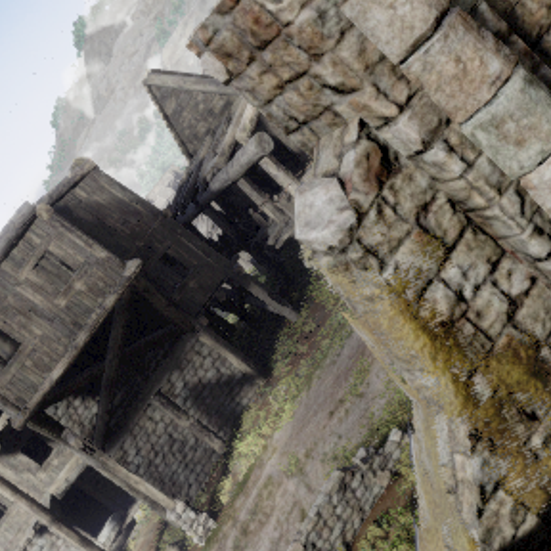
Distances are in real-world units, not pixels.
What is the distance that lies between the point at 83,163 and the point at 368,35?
14.5 metres

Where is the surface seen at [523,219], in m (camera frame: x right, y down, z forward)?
(1.95, -0.41, 5.40)

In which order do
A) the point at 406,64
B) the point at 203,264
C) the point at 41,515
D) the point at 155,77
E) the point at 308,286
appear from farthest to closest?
the point at 155,77, the point at 308,286, the point at 203,264, the point at 41,515, the point at 406,64

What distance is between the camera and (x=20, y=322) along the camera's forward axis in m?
14.7

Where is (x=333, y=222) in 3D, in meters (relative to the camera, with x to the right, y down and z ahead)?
(0.42, -0.39, 5.09)

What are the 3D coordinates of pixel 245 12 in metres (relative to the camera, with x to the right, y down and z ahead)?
(-0.27, -1.95, 4.89)

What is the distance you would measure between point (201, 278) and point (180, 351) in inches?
93.1

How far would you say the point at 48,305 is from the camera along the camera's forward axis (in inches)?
587

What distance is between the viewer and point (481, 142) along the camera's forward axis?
5232mm

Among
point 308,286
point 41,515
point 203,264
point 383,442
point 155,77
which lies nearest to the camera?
point 383,442

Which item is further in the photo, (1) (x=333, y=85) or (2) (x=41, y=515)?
(2) (x=41, y=515)

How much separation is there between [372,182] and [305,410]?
423 inches

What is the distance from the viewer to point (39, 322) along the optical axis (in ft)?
48.6

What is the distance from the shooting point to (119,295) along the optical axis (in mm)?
15487

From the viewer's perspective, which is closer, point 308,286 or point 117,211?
point 117,211

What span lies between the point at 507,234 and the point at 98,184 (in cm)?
1458

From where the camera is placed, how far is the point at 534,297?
5.79 m

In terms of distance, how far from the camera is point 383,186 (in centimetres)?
525

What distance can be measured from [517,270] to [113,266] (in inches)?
460

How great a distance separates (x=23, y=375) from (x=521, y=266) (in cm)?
1253

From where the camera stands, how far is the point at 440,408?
18.7ft

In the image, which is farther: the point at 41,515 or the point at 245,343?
the point at 245,343

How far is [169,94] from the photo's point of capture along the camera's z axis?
2250 cm
